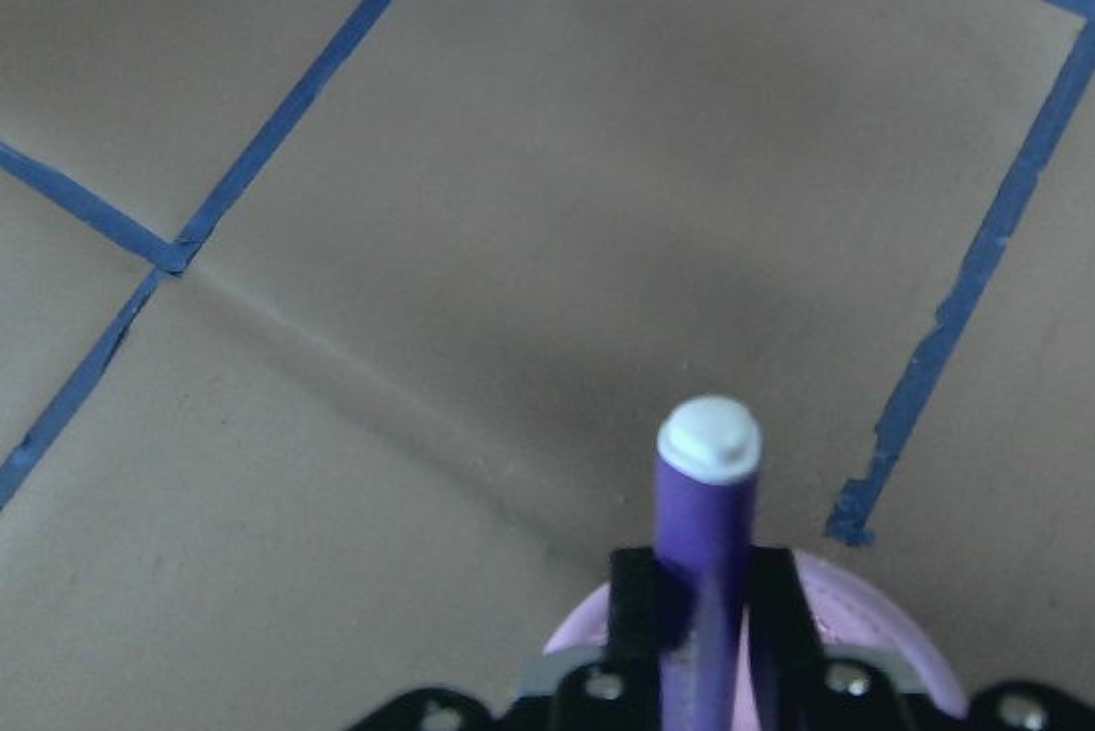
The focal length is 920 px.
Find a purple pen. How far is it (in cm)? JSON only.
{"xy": [709, 438], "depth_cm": 13.7}
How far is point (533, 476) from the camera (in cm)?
28.7
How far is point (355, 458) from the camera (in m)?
0.293
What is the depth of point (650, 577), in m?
0.147
